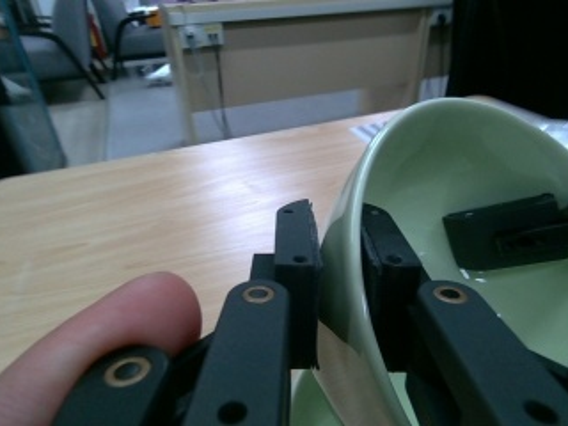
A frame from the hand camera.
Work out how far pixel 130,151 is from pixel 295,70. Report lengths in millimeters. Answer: 1018
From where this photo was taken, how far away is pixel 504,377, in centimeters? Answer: 4.9
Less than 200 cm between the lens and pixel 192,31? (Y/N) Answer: Y.
